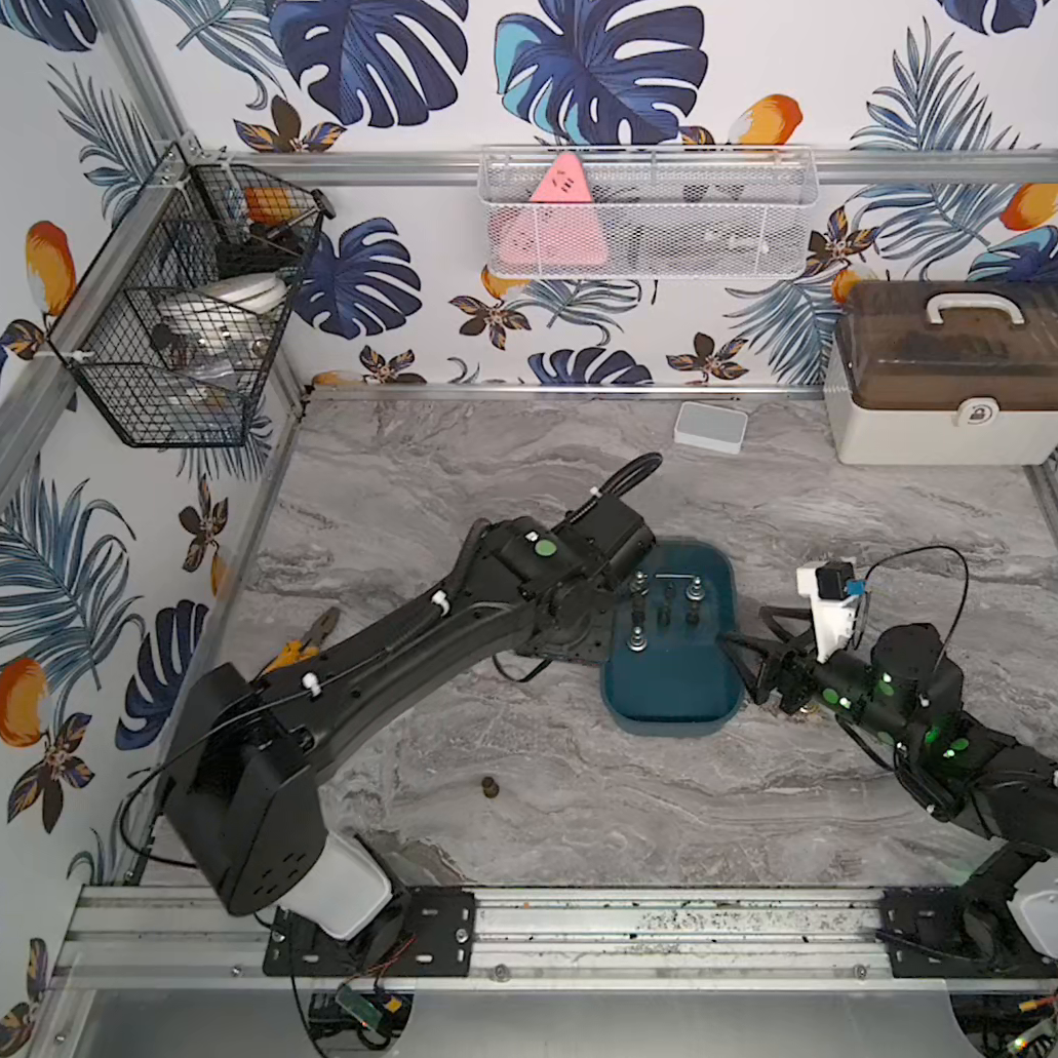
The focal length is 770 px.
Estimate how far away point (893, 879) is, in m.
0.80
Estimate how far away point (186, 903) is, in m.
0.79
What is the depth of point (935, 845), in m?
0.82
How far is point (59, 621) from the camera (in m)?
0.75
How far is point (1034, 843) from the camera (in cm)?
58.3
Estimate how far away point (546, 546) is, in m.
0.57
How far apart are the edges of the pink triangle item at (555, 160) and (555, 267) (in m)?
0.12
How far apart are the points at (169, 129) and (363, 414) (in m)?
0.46
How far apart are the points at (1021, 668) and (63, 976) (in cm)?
108.2
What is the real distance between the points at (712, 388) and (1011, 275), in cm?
46.7
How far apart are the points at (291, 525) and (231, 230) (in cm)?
40.3
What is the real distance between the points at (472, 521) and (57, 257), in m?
0.55
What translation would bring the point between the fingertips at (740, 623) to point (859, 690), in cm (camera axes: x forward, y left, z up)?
-10.7, -9.4, -4.2
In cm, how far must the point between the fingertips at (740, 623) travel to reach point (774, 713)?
16.7
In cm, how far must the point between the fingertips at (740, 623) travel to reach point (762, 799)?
20.7
